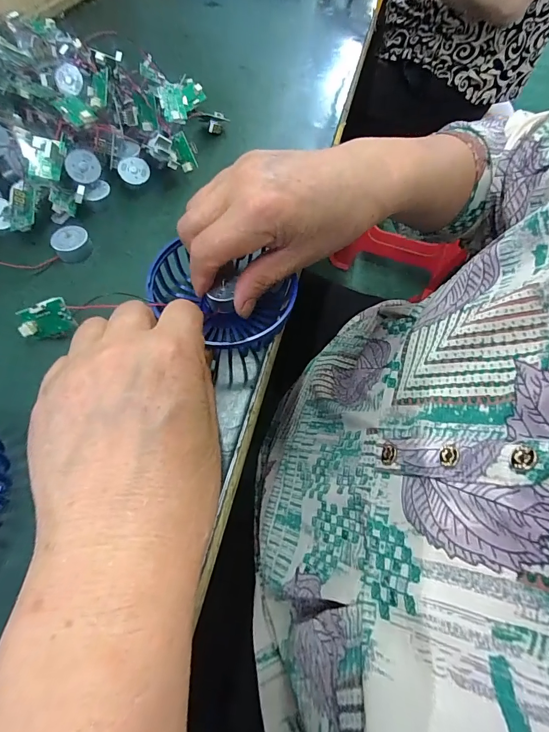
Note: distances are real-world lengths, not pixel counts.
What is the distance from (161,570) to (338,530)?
17.7 centimetres

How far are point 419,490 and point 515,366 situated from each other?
3.51 inches

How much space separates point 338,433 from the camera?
1.079ft

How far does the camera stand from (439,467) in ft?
0.755

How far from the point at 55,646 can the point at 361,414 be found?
0.736 ft

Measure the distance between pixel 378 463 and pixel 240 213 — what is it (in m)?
0.186

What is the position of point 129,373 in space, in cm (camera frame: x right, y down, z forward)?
(-5.5, 0.0, 15.0)

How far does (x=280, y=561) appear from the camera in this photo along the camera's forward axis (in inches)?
13.46

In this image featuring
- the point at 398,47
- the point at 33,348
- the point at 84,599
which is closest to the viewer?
the point at 84,599

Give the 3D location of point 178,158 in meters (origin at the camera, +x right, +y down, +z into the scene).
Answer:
(-0.081, -0.182, 0.294)

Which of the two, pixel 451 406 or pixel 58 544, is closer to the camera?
pixel 58 544

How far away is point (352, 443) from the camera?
304mm

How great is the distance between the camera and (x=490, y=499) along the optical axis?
195mm

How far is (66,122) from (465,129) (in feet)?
1.050

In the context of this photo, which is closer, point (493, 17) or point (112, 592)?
point (112, 592)

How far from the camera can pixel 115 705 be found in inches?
4.94

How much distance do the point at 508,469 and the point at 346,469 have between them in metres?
0.120

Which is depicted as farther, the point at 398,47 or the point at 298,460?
the point at 398,47

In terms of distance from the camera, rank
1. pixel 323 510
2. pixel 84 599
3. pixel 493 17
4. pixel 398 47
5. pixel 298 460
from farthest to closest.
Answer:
1. pixel 398 47
2. pixel 493 17
3. pixel 298 460
4. pixel 323 510
5. pixel 84 599

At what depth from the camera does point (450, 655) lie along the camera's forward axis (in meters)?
0.188

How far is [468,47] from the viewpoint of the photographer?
54.5 centimetres

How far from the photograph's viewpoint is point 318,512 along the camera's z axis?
31.5cm

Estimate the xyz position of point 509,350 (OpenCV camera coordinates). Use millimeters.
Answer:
(136, -13, 218)
